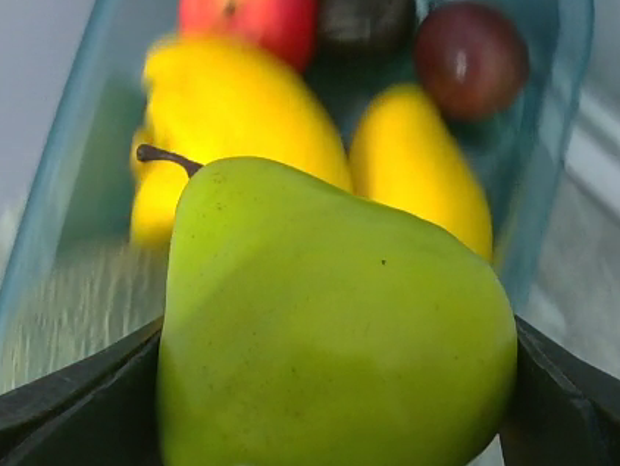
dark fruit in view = True.
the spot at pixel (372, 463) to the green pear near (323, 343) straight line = 21mm.
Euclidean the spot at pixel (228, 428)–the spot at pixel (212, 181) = 54mm.
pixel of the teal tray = (572, 33)
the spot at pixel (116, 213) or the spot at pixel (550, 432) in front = The spot at pixel (550, 432).
